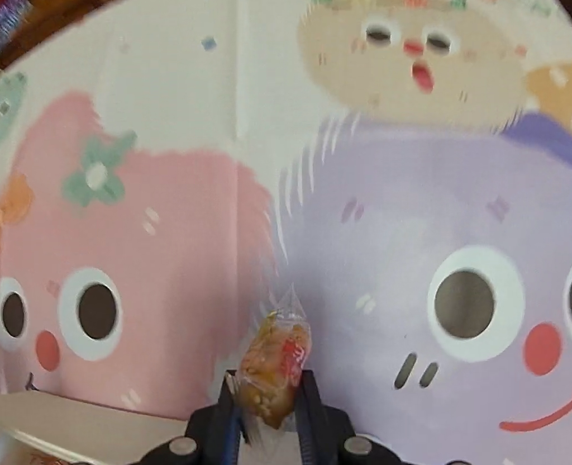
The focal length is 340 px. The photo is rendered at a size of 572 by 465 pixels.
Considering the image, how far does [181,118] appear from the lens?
24.1 cm

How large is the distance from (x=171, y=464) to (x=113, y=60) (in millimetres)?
335

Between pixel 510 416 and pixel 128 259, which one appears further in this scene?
pixel 128 259

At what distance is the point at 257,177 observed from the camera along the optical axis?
0.729 ft

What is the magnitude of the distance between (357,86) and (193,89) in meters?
0.122

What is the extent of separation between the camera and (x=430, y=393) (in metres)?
0.181

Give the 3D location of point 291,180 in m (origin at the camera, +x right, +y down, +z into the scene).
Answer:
(0.004, -0.034, 0.218)

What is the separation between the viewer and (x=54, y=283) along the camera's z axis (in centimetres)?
24.0

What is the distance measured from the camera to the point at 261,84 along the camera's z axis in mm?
235

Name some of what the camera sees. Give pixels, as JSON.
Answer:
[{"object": "small clear-wrapped snack", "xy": [275, 363]}, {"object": "white bin", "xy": [71, 424]}]

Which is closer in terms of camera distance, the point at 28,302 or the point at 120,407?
the point at 120,407

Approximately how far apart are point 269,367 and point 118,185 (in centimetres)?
19.8

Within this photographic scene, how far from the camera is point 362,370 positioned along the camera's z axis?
190 millimetres

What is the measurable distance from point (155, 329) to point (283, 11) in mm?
271

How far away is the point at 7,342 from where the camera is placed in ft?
0.796

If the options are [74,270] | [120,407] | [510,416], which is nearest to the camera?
[510,416]

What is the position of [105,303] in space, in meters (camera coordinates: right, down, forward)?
(-0.136, 0.049, 0.227)

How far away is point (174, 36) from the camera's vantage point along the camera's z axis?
26.0cm
